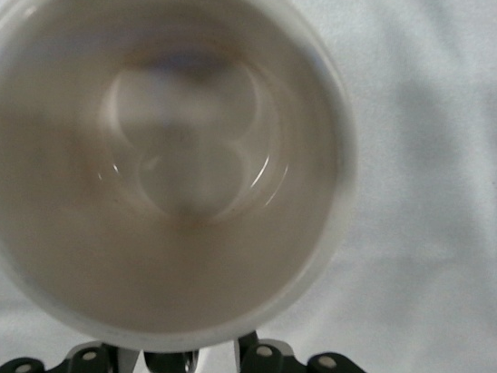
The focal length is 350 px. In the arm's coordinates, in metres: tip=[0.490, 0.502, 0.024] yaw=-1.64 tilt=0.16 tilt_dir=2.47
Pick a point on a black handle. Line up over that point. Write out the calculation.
Black handle: pixel (169, 365)
Going straight down, the gripper lands at: (185, 320)
Error right in the image ≈ -0.001 m
Error up in the image ≈ 0.005 m, after correcting for the viewing angle (in raw pixels, the point is below the landing spot)
Image right, in the arm's axes = (cos(yaw), sin(yaw)) = (cos(-1.64), sin(-1.64)) = (-0.069, -0.998)
Image up, in the arm's axes = (-sin(yaw), cos(yaw)) = (0.998, -0.069)
Move = error right * image right + error up * image up = -0.001 * (-0.069, -0.998) + 0.005 * (0.998, -0.069) = (0.005, 0.001) m
New position = tip + move = (0.490, 0.502) + (0.005, 0.001) = (0.495, 0.503) m
Distance to move = sqrt(0.005^2 + 0.001^2) = 0.005 m
Lined up before the move (within 0.02 m)? 0.005 < 0.02, so yes
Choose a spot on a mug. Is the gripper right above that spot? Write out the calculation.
Mug: pixel (162, 155)
Going straight down, the gripper lands at: (185, 320)
Error right in the image ≈ -0.011 m
Error up in the image ≈ 0.075 m
Image right, in the arm's axes = (cos(yaw), sin(yaw)) = (cos(-1.64), sin(-1.64)) = (-0.069, -0.998)
Image up, in the arm's axes = (-sin(yaw), cos(yaw)) = (0.998, -0.069)
Move = error right * image right + error up * image up = -0.011 * (-0.069, -0.998) + 0.075 * (0.998, -0.069) = (0.076, 0.006) m
New position = tip + move = (0.490, 0.502) + (0.076, 0.006) = (0.566, 0.508) m
Distance to move = sqrt(0.076^2 + 0.006^2) = 0.076 m
Lined up (within 0.02 m)? 0.076 >= 0.02, so no
